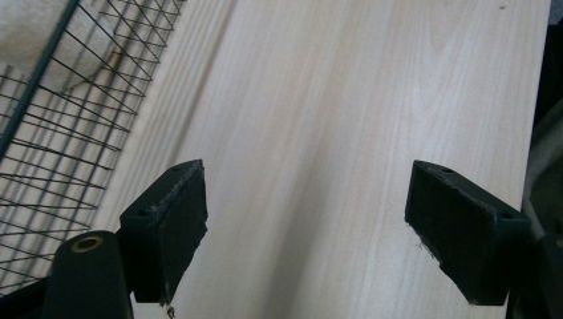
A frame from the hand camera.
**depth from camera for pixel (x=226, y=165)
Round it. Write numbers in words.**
Seven inches

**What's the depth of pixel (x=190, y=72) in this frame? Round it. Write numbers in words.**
Eight inches

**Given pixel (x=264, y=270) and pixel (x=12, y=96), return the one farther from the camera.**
Pixel (x=12, y=96)

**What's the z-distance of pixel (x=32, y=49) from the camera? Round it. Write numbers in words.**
Six inches

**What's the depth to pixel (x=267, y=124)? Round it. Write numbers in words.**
Eight inches

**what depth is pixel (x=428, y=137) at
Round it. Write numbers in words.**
Seven inches

